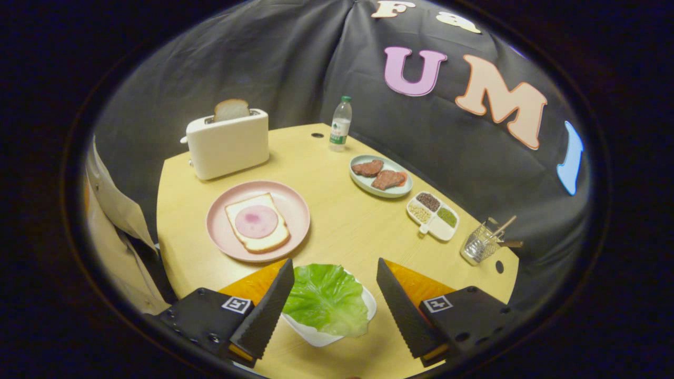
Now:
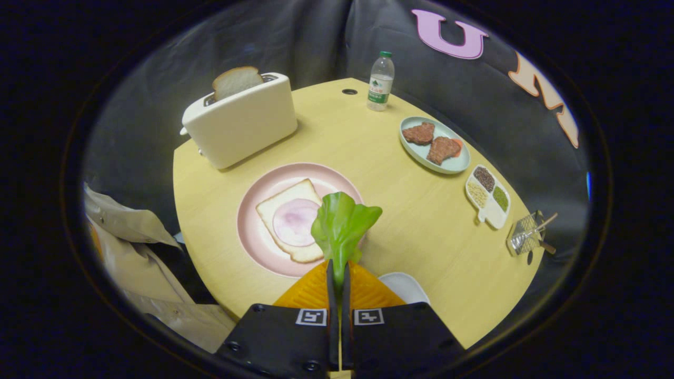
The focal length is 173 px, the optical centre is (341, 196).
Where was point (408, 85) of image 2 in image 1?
[369, 130]
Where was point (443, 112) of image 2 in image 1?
[396, 152]
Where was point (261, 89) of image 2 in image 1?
[247, 120]
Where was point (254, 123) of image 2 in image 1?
[237, 146]
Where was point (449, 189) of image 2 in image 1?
[391, 209]
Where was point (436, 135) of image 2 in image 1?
[383, 169]
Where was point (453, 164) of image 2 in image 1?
[396, 190]
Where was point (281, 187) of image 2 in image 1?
[247, 197]
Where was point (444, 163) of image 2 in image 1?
[387, 190]
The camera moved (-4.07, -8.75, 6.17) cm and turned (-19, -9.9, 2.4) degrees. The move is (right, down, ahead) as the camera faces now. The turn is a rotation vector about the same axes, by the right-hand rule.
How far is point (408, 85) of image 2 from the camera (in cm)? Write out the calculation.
Same point in image 1: (369, 130)
Lens distortion: too large to triangulate
Depth ≈ 51.1 cm
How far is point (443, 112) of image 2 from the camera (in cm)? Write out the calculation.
Same point in image 1: (396, 152)
Lens distortion: too large to triangulate
Depth ≈ 49.6 cm
